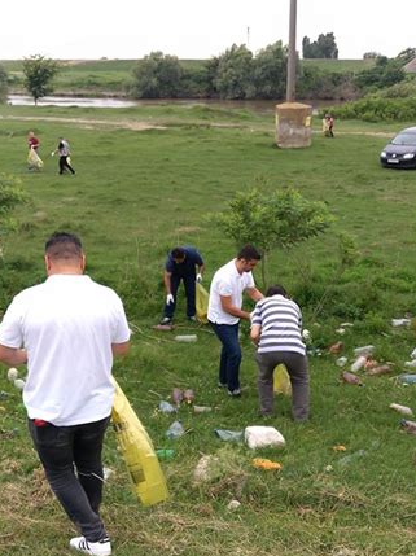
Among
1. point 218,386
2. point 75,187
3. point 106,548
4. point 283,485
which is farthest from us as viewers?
point 75,187

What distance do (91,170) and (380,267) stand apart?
1205cm

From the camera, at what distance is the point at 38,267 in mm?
10963

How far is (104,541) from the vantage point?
139 inches

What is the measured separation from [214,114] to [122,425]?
37032 mm

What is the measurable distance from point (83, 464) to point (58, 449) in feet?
0.90

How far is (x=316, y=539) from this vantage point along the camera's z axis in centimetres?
376

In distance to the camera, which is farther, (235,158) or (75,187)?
(235,158)

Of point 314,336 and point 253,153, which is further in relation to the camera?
point 253,153

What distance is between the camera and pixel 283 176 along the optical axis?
1962 cm

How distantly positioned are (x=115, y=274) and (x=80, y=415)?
7275mm

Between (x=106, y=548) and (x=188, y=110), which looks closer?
(x=106, y=548)

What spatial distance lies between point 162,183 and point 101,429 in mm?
15343

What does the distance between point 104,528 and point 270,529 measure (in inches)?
38.3

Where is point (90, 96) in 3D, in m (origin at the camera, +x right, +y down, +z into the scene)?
(-13.62, -20.99, 78.60)

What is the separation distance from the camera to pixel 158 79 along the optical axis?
68.6 m

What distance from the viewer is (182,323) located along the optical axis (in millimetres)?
8985

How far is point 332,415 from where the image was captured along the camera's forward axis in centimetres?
602

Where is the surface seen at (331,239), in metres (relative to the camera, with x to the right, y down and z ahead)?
(2.41, -0.76, 12.95)

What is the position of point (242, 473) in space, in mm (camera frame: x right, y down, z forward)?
(237, 1324, 4460)

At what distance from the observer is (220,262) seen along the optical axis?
11.1 meters

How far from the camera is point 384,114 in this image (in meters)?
38.5

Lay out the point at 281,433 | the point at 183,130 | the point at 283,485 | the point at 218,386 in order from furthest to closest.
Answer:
1. the point at 183,130
2. the point at 218,386
3. the point at 281,433
4. the point at 283,485
